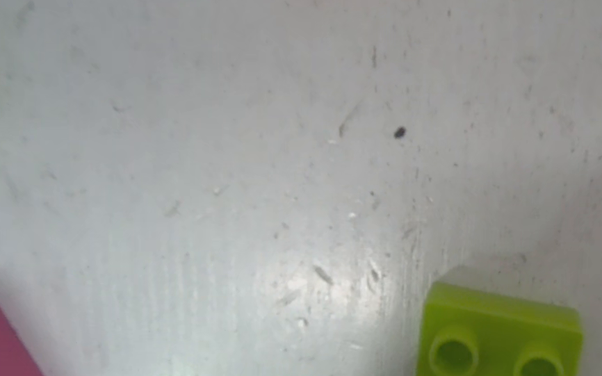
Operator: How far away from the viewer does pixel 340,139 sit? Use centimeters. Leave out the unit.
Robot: 9.4
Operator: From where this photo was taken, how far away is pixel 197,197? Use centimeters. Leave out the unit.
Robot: 10.8
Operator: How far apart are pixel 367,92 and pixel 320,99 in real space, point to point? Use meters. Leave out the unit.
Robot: 0.010
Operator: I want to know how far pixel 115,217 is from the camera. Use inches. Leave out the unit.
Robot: 4.6
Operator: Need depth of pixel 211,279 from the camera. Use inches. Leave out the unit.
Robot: 4.4
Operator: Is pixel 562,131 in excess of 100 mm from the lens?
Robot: no
